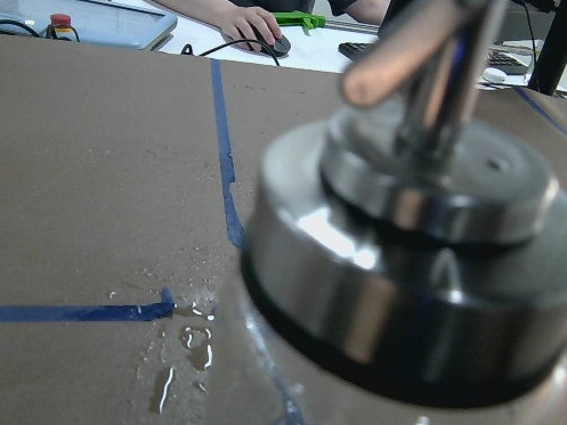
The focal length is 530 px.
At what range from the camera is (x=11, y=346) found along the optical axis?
24.1 centimetres

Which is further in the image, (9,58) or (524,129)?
(524,129)

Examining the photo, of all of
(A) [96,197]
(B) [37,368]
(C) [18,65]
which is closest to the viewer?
(B) [37,368]

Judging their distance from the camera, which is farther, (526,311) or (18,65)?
(18,65)

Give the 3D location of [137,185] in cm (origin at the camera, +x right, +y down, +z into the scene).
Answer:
(-10.0, -1.9, 36.4)

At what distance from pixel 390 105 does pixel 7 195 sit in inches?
10.35

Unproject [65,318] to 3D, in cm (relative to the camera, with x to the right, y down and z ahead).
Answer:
(-10.5, 5.1, 25.9)

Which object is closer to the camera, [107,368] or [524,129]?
[107,368]

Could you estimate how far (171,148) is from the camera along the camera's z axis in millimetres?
414

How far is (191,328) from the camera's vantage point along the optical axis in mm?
267

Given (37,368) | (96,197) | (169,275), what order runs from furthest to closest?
(96,197), (169,275), (37,368)

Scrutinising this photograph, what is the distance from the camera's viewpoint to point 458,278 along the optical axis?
14.7 centimetres

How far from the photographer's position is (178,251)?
0.314 m

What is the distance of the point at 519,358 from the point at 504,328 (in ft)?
0.062

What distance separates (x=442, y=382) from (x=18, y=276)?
0.221 metres

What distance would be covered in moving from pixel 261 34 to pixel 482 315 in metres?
0.901

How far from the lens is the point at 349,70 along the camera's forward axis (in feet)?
0.456

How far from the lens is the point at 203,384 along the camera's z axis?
242mm

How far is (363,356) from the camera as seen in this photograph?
151 mm

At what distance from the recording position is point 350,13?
4.558ft

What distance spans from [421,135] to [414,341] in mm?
60

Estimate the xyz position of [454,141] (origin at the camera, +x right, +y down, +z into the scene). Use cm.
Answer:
(5.2, -2.2, 15.9)
